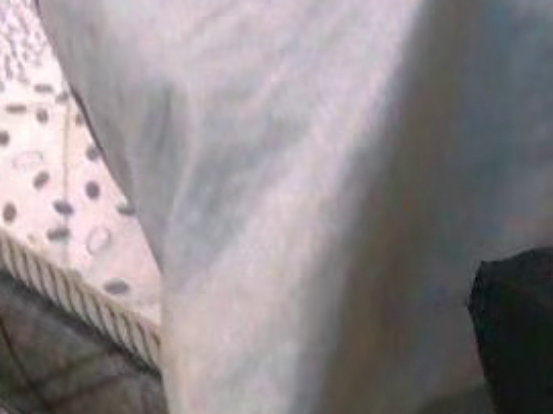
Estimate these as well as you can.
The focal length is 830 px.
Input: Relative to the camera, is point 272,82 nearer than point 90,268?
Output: Yes
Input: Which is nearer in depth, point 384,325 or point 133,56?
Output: Point 384,325
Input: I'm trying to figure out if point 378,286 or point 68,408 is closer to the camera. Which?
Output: Point 378,286
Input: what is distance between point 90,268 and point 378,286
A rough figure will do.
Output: About 18 cm
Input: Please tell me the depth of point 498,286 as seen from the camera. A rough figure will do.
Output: About 10 cm
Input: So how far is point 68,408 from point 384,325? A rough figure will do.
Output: About 19 cm
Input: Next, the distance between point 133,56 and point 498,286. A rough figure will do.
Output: About 8 cm
